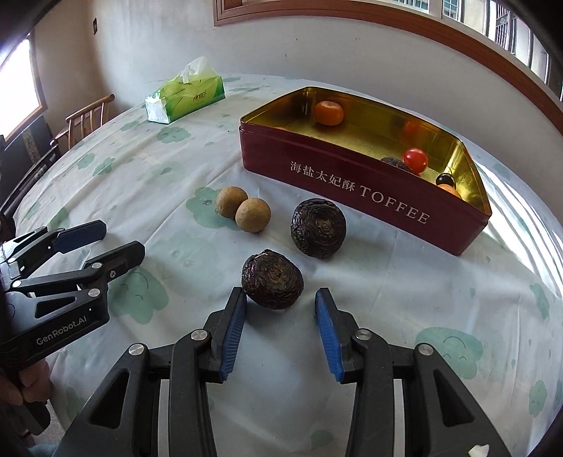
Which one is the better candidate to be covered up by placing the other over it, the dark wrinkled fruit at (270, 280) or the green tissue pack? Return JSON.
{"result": "the dark wrinkled fruit"}
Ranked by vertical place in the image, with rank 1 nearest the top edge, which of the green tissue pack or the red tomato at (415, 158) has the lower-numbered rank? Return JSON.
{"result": "the green tissue pack"}
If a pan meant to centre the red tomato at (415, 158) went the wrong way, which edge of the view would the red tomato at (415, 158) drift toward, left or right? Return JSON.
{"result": "right"}
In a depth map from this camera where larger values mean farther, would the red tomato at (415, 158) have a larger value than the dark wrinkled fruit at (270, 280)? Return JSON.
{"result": "yes"}
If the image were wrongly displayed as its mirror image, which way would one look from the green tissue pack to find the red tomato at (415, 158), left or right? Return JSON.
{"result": "left"}
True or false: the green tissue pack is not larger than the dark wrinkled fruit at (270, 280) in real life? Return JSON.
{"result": "false"}
